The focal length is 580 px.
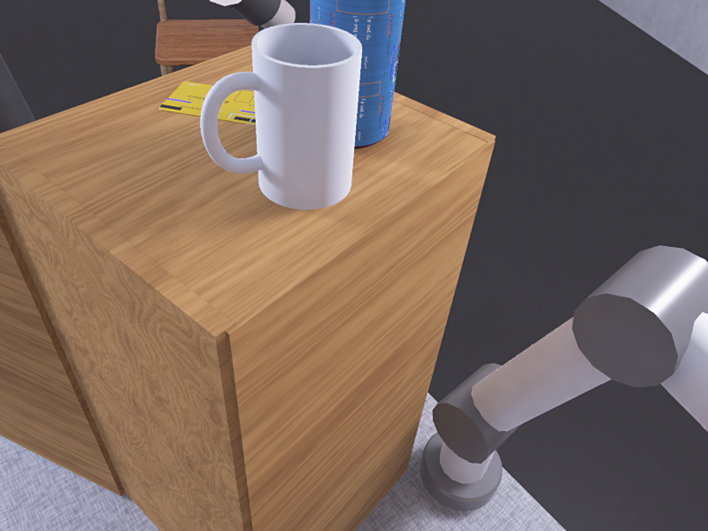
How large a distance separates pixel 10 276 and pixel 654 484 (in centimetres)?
168.0

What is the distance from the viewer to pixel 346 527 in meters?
0.730

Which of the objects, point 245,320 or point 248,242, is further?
point 248,242

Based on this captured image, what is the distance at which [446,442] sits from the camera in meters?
0.749

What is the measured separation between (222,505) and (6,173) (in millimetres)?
304

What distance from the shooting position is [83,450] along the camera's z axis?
2.410ft

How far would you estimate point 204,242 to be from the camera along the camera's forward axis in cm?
35.9

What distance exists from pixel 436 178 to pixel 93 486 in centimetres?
67.6

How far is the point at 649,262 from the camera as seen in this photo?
1.621ft

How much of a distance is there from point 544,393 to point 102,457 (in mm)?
539

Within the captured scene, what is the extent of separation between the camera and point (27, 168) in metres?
0.402

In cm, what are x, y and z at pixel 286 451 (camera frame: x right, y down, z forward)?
(-5.3, 14.6, 45.0)

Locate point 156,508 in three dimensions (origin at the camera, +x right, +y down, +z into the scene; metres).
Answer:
(-0.239, 0.293, 0.696)

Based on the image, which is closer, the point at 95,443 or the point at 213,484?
the point at 213,484

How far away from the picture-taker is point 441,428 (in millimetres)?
744

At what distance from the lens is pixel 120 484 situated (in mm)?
779

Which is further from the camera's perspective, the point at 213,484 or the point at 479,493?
the point at 479,493
